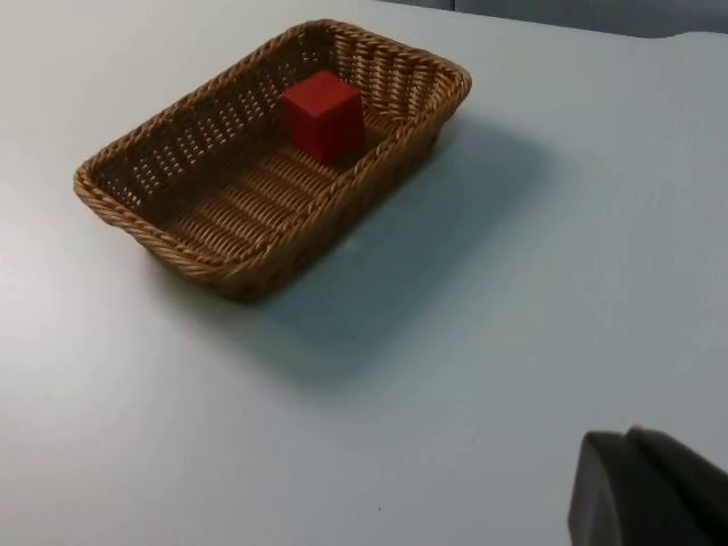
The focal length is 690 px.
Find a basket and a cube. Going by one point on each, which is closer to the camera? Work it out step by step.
Basket: pixel (171, 245), depth ≈ 48.7 cm
Cube: pixel (324, 114), depth ≈ 58.6 cm
Comparison: 48.7 < 58.6
Closer to the camera: basket
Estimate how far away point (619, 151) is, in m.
0.600
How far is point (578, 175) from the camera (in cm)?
58.5
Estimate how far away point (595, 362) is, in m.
0.462
